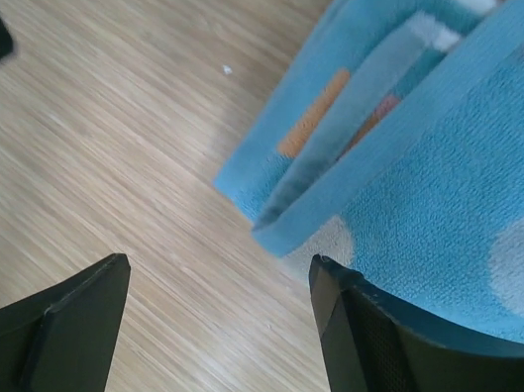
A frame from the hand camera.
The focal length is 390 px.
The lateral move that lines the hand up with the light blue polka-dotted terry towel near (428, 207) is 8 cm to the right.
